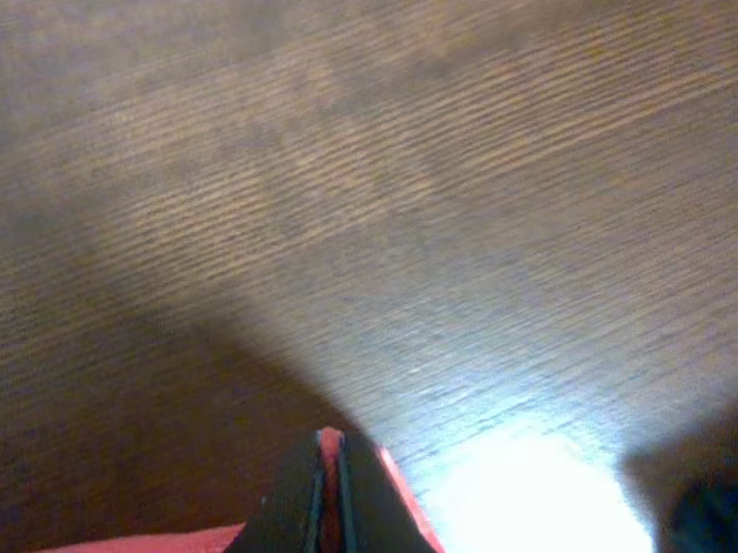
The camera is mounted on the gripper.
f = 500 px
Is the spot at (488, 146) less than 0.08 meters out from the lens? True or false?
false
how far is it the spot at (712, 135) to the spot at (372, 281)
0.157 meters
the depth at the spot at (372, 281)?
0.181 meters
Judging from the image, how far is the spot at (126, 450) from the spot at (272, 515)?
0.124 meters
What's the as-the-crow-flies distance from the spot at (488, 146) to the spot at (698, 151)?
0.094 meters
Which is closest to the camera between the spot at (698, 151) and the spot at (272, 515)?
the spot at (272, 515)
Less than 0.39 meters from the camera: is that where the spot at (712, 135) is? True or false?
true
